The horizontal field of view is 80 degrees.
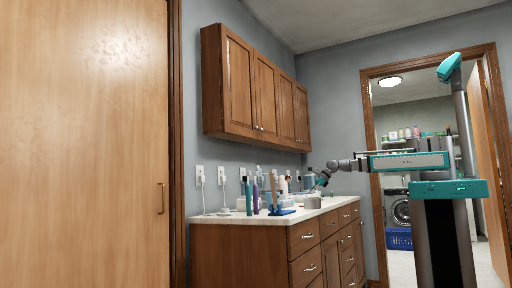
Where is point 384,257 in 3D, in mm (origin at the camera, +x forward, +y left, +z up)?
(2797, -1185, -1046)

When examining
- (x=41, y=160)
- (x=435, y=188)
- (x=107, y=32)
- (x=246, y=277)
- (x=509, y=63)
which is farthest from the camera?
(x=509, y=63)

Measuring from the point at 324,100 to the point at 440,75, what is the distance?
5.053ft

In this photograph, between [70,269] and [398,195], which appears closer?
[70,269]

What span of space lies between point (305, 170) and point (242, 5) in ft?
5.672

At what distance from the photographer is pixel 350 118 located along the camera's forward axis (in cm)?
306.2

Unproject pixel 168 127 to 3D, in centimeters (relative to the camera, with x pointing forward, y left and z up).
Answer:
(157.0, 45.3, 8.5)

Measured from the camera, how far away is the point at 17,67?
98.7cm

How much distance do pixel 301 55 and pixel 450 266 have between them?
8.031ft

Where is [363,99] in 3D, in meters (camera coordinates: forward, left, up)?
(3.001, -1.064, 0.440)

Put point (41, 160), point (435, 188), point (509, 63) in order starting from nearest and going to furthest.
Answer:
1. point (41, 160)
2. point (435, 188)
3. point (509, 63)

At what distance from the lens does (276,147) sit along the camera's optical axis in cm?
255.1

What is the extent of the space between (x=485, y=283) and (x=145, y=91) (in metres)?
3.386

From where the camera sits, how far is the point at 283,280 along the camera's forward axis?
4.364ft

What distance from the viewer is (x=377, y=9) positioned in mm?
2578

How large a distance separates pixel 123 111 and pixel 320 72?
94.18 inches

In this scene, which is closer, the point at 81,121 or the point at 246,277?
the point at 81,121

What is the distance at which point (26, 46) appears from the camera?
1.017 meters

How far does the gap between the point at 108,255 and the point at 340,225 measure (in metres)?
1.534

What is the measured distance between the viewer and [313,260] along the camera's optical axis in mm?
1579

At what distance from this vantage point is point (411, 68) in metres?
2.874

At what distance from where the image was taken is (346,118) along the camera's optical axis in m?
3.081

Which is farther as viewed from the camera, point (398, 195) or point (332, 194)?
point (398, 195)
